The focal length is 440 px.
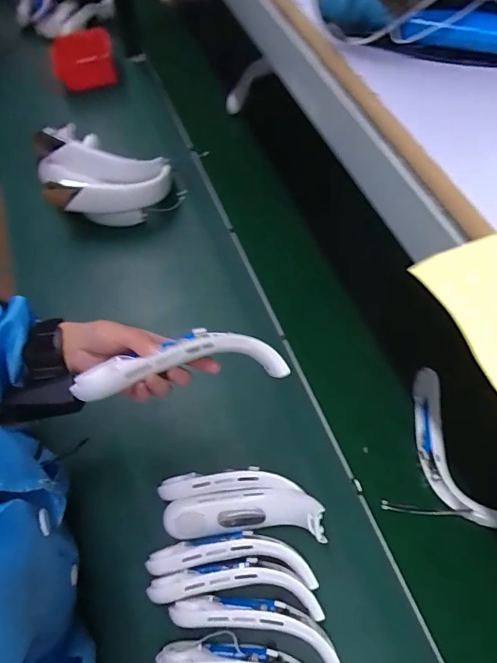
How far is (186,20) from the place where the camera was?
1086 mm

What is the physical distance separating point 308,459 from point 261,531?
117mm

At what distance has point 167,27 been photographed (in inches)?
42.60

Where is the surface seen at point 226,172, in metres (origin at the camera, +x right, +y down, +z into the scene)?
(-0.056, -0.403, 1.100)

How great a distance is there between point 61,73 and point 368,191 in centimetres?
96.1

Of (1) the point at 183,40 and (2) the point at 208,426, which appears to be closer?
(2) the point at 208,426

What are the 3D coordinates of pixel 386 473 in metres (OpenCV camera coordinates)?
(0.191, 0.197, 0.605)

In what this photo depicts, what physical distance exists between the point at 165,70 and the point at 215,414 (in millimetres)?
898

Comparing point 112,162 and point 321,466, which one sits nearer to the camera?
point 321,466

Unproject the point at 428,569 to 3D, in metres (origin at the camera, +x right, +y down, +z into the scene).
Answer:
(0.223, 0.295, 0.540)

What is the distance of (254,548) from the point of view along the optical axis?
20.29 inches

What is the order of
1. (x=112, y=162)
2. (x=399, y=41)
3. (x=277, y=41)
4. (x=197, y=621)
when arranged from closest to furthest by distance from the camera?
(x=399, y=41), (x=277, y=41), (x=197, y=621), (x=112, y=162)

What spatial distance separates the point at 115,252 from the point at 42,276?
134mm

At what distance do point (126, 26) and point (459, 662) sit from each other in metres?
1.381

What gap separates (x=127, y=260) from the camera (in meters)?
0.806

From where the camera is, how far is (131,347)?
0.404m

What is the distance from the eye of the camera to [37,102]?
0.935 meters

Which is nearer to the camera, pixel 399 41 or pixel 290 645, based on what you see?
pixel 399 41

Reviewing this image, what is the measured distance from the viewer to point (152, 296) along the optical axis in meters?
0.768

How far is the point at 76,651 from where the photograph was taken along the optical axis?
0.433 meters

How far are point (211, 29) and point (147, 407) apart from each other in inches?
38.32

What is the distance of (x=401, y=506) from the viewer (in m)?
0.581

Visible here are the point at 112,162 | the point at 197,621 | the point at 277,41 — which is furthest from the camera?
the point at 112,162
